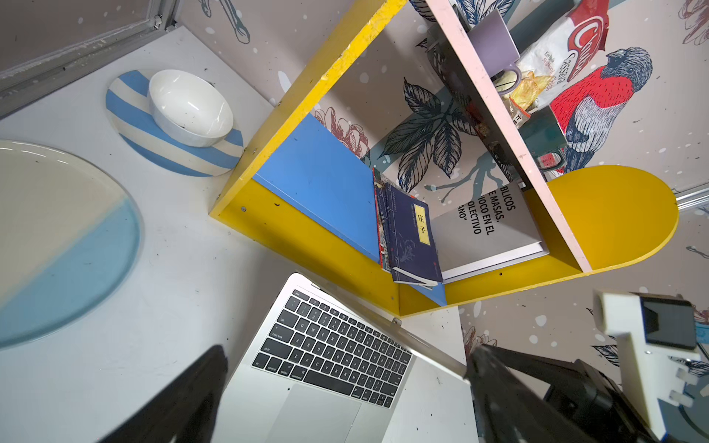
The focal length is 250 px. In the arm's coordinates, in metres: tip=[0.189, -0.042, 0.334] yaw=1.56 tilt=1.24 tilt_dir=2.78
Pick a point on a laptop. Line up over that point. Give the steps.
Laptop: at (316, 385)
Where the gripper would land: (150, 392)
Error right in the image ~ 0.180 m
Error up in the image ~ 0.010 m
Image right, in the arm's axes = (cos(yaw), sin(yaw)) = (cos(1.56), sin(1.56)) = (0.011, 1.000)
Image up, in the arm's axes = (-sin(yaw), cos(yaw)) = (-1.000, 0.011)
Move = error right * image right + error up * image up = 0.180 * (0.011, 1.000) + 0.010 * (-1.000, 0.011) = (-0.008, 0.180) m
New position = tip + move = (0.189, -0.042) + (-0.008, 0.180) = (0.181, 0.138) m
Length of the move = sqrt((-0.008)**2 + 0.180**2) = 0.180 m
Lined up before the move (within 0.02 m)? 0.180 >= 0.02, so no
